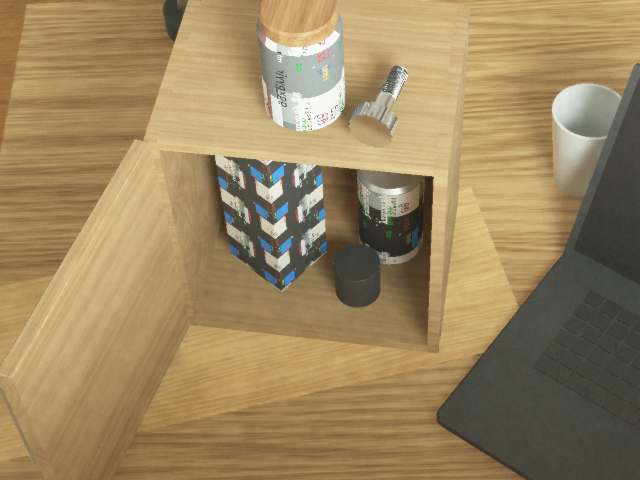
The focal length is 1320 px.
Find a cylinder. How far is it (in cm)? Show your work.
Location: (357, 275)
Edges: (357, 244), (357, 307)
Apparent span = 307 − 244 = 63 px
Real span ≈ 6.4 cm
Distance = focal length × real span ÷ apparent span = 1320 × 6.4 ÷ 63 = 134.1 cm
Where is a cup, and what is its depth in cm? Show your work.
Location: (581, 119)
Edges: (556, 183), (593, 84)
Apparent span = √((593 − 556)² + (183 − 84)²) = 106 px
Real span ≈ 11.4 cm
Distance = focal length × real span ÷ apparent span = 1320 × 11.4 ÷ 106 = 142.0 cm
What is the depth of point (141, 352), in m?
1.218
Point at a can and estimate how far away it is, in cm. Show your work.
Location: (391, 214)
Edges: (358, 216), (422, 218)
Apparent span = √((422 − 358)² + (218 − 216)²) = 64 px
Real span ≈ 6.4 cm
Distance = focal length × real span ÷ apparent span = 1320 × 6.4 ÷ 64 = 132.0 cm
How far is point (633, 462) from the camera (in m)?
1.211
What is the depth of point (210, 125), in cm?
111.6
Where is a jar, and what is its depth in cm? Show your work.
Location: (301, 62)
Edges: (261, 66), (343, 63)
Apparent span = √((343 − 261)² + (66 − 63)²) = 82 px
Real span ≈ 6.6 cm
Distance = focal length × real span ÷ apparent span = 1320 × 6.6 ÷ 82 = 106.2 cm
